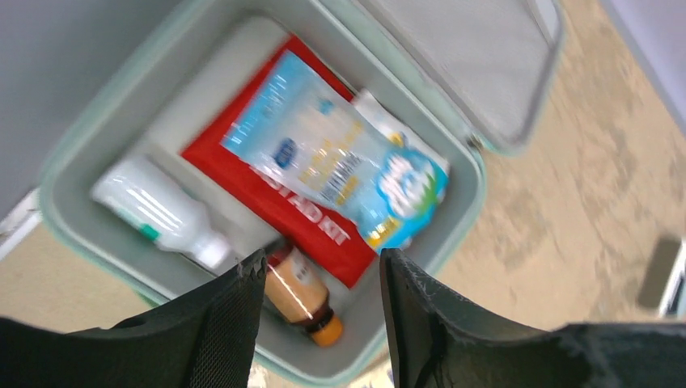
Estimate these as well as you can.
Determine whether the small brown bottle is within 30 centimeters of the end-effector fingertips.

yes

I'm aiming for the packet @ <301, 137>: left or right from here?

left

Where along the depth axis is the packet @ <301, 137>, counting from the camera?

around 27.6 centimeters

